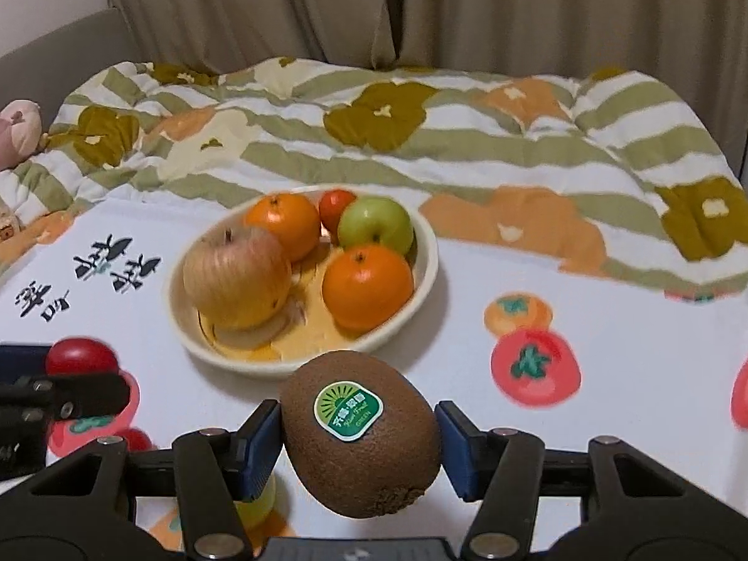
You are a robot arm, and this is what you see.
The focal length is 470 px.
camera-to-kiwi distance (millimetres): 117
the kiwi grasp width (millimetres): 43
